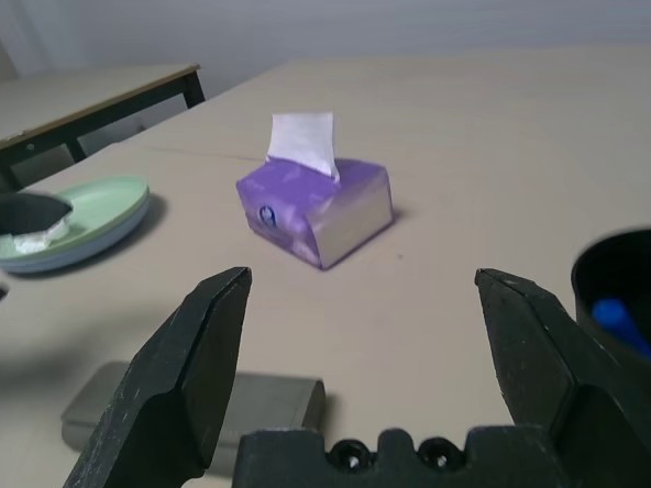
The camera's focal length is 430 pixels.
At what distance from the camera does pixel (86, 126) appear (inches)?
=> 47.5 in.
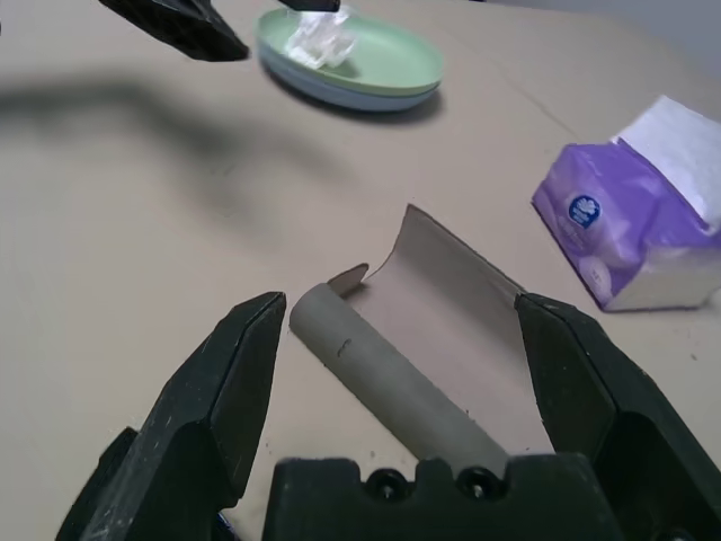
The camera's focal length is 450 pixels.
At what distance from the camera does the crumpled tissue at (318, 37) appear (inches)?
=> 15.9 in.
